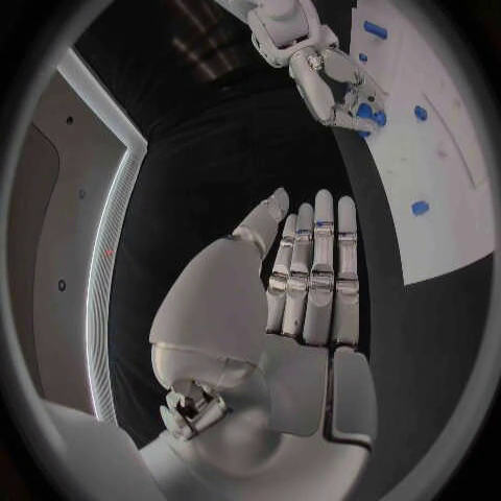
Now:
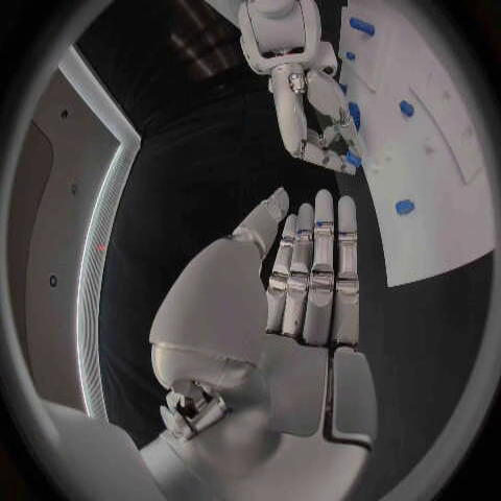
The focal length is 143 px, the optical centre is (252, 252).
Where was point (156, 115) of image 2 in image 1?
[161, 119]
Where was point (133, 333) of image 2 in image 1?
[143, 336]
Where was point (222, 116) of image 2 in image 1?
[229, 117]
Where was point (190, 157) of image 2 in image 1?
[198, 159]
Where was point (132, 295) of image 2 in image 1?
[141, 299]
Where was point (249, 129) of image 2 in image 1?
[257, 130]
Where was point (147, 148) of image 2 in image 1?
[154, 152]
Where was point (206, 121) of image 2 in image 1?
[212, 123]
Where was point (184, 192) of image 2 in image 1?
[193, 194]
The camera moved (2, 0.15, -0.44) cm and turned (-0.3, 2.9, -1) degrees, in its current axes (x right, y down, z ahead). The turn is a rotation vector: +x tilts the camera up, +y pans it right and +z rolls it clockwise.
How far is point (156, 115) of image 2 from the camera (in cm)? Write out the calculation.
In image 1: (161, 119)
Lens distortion: too large to triangulate
Depth ≈ 101.7 cm
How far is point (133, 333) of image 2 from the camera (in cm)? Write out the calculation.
In image 1: (143, 336)
Lens distortion: too large to triangulate
Depth ≈ 60.7 cm
